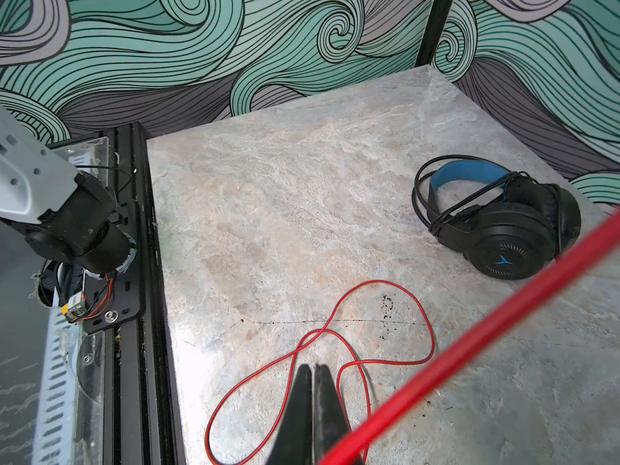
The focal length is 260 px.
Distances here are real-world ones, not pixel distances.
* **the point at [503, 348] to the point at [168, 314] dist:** 44.5 centimetres.
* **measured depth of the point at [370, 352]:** 33.7 centimetres.
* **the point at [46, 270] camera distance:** 39.4 centimetres.
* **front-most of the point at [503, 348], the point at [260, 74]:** The point at [503, 348].
